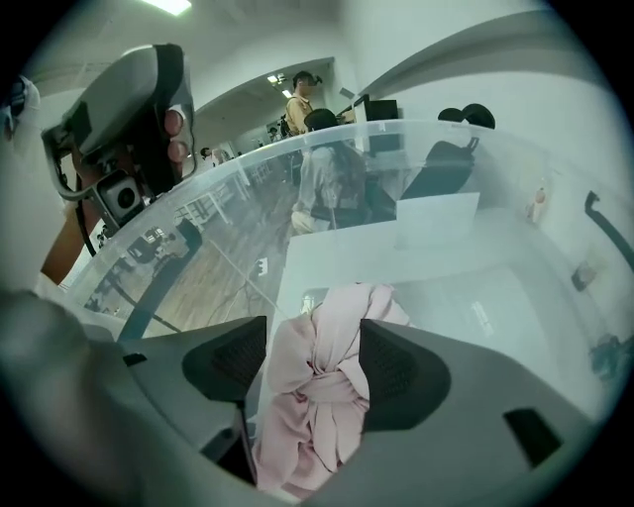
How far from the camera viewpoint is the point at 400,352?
0.052 metres

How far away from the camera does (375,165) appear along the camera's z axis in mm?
203

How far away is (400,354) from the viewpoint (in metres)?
0.051

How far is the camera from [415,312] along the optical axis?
0.235 m

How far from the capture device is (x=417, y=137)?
0.147 meters

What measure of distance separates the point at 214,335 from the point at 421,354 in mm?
87

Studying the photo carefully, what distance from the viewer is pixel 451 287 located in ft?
0.796

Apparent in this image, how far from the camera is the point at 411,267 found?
289 mm

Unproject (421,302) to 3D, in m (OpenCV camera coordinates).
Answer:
(0.205, 0.099, 0.243)

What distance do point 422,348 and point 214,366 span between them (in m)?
0.085

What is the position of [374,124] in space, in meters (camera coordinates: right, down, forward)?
(0.075, -0.157, 0.145)

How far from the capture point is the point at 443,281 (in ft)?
0.835

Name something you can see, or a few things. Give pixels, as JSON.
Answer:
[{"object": "clothes", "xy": [315, 391]}]
